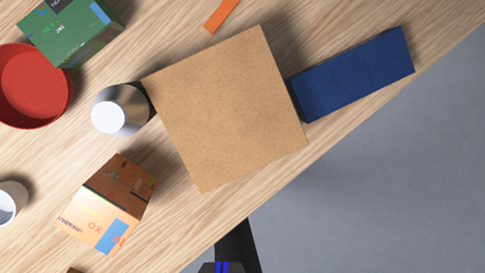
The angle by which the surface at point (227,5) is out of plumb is 90 deg.
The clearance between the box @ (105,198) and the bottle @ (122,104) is 51 mm.
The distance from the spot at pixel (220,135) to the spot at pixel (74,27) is 197 mm.
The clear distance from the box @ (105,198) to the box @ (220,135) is 62 mm.
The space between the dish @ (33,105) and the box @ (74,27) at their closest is 4 mm.
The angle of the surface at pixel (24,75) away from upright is 90 deg.
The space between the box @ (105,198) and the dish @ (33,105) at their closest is 79 mm.
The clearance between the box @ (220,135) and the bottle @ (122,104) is 5 mm.
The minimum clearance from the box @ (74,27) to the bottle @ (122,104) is 52 mm.
